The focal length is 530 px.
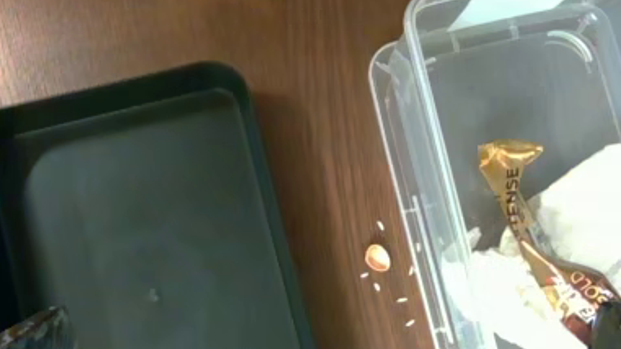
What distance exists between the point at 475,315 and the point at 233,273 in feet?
0.527

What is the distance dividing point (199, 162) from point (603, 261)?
286 mm

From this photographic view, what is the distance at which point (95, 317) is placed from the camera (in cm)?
35.8

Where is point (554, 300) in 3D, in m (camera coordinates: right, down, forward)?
(0.159, 0.082, 0.339)

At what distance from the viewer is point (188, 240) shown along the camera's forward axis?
1.192 feet

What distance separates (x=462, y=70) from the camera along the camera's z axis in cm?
38.3

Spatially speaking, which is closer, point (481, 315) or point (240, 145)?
point (481, 315)

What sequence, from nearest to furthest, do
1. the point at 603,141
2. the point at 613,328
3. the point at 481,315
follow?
the point at 613,328
the point at 481,315
the point at 603,141

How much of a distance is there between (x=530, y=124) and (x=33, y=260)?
358 millimetres

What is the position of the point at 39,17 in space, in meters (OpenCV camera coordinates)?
(-0.185, -0.108, 0.365)

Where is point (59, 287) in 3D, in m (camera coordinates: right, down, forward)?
(-0.163, 0.073, 0.357)

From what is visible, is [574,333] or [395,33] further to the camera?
[395,33]

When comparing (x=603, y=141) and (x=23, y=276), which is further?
(x=603, y=141)

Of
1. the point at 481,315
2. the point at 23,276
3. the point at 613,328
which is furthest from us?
the point at 23,276

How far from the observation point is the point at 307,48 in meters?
0.377

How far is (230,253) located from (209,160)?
0.212ft

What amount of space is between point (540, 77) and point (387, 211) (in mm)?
156

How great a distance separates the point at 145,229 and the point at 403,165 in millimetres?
181

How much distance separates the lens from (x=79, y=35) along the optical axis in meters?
0.366

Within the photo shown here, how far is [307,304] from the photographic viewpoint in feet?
1.211

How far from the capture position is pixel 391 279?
37.4 cm

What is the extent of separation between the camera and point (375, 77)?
0.380m

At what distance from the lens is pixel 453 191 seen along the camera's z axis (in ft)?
0.919
